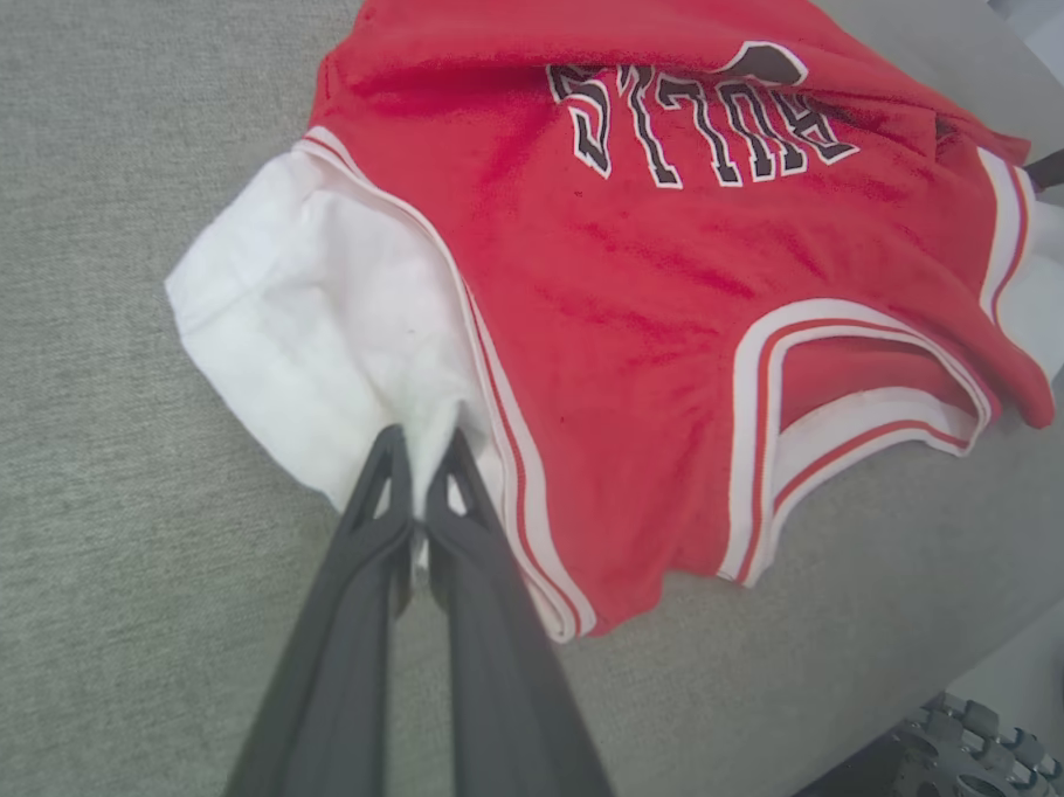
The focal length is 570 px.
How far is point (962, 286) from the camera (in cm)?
23.3
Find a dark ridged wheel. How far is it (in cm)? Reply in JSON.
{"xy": [965, 768], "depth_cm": 39.8}
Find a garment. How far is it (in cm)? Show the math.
Position in the image: (637, 264)
Endpoints: (320, 67), (866, 457)
Apparent size = √((866 - 320)² + (457 - 67)²) = 671 px
Actual size ≈ 24.1 cm
Depth = focal length × actual size / apparent size = 570 × 24.1 / 671 = 20.5 cm
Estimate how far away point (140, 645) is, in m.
0.134
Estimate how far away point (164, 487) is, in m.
0.145
